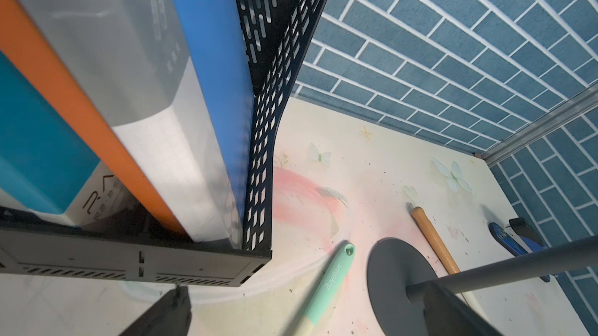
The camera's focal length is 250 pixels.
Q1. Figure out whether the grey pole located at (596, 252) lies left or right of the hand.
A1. right

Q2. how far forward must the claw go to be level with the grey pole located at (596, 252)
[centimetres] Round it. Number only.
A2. 7

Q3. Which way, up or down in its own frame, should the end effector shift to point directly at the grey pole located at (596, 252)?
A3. down

